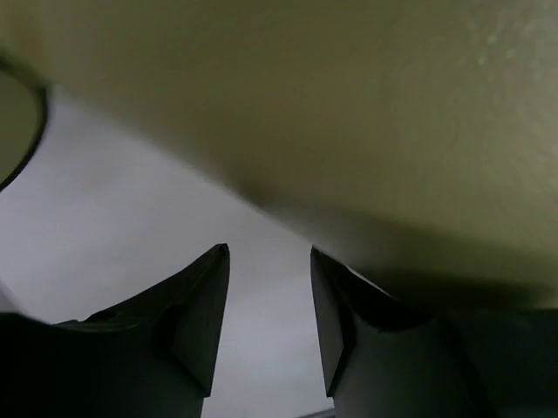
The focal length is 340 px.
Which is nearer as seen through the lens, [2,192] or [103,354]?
[103,354]

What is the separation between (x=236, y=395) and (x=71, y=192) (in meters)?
0.249

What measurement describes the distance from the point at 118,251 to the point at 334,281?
0.747ft

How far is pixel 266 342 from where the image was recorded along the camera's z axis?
0.319m

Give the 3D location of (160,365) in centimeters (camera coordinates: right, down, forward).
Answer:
(-2.5, 3.2, 7.1)

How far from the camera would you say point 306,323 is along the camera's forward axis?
31.1cm

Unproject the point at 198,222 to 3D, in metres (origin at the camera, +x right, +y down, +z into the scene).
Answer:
(-0.065, 0.007, 0.267)

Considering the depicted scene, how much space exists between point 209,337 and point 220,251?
0.034m

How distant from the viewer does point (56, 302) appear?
0.292 metres

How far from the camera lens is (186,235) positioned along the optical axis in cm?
27.1

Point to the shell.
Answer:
[350, 104]

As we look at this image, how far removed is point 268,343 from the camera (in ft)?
1.049

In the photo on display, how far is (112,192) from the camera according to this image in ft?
0.827

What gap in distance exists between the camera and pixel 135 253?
0.276 meters

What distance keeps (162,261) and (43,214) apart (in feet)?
0.313

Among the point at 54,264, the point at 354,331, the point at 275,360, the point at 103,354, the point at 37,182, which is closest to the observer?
the point at 103,354

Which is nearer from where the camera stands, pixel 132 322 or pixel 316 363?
pixel 132 322

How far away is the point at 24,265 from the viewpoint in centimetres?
27.5
